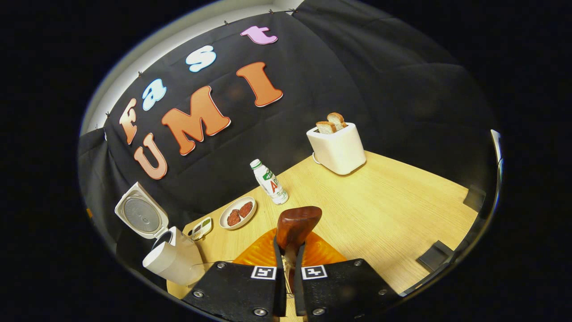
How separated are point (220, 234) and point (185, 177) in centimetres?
49.5

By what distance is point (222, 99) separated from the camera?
619 millimetres

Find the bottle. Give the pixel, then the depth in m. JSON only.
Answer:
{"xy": [269, 181], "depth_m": 0.436}

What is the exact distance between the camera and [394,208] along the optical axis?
22.5cm

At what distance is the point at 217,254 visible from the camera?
353 millimetres

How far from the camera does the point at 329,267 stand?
0.199 ft

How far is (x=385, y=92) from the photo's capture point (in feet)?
1.718

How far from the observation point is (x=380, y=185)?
0.308 metres

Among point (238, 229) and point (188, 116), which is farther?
point (188, 116)

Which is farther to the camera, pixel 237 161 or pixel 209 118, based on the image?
pixel 237 161

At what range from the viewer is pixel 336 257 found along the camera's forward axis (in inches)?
2.98

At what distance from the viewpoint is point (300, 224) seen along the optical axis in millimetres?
84

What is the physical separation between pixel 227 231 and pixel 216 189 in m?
0.399

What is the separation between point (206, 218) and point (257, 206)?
375mm

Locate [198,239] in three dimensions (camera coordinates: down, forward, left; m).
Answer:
(0.398, 0.479, 0.411)

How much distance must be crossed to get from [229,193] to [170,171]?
0.437 m

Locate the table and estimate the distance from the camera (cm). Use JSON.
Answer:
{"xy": [393, 210], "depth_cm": 22.2}

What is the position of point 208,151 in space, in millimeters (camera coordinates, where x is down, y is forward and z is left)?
(-78, 698, 435)

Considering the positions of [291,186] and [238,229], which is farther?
[291,186]

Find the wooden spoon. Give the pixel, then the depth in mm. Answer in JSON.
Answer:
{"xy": [297, 226], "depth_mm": 84}
